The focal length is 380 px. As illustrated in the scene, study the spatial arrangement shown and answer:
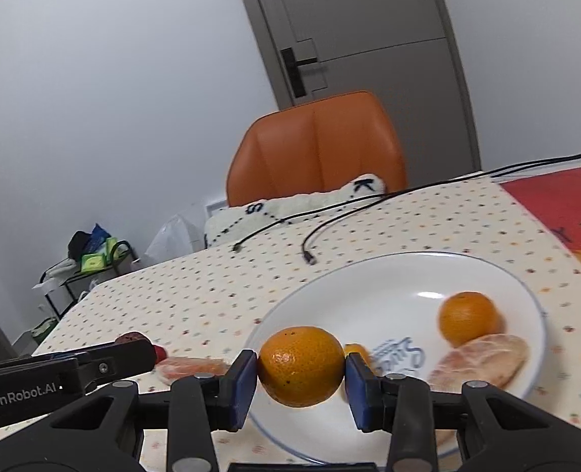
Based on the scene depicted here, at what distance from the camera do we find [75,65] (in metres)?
1.62

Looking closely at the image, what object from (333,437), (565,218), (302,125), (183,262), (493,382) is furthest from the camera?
(302,125)

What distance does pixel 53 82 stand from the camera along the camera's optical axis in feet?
5.43

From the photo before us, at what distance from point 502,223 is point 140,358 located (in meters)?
0.39

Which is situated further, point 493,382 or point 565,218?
point 565,218

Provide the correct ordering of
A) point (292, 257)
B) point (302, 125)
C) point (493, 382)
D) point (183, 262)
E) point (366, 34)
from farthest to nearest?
point (366, 34)
point (302, 125)
point (183, 262)
point (292, 257)
point (493, 382)

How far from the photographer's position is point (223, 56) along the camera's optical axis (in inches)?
63.29

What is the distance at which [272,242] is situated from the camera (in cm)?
54.9

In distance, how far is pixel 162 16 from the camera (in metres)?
1.53

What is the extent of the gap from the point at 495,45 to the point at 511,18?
197 mm

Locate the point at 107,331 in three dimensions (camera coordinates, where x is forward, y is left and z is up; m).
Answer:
(0.459, 0.251, -0.125)

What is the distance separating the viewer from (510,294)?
0.23 meters

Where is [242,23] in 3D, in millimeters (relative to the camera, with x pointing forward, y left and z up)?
(1540, 226, 991)

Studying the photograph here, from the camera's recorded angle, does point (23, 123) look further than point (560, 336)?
Yes

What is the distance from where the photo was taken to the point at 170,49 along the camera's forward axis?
159.7 centimetres

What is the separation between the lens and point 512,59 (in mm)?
1053

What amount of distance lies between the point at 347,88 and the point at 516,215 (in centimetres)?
139.5

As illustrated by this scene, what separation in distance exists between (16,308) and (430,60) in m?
3.12

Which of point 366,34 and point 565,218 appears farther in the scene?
point 366,34

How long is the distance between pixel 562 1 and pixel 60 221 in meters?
2.53

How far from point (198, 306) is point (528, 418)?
41.2 cm

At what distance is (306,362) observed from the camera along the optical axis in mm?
124

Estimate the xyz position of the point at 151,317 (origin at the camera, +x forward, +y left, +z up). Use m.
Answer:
(0.454, 0.181, -0.102)
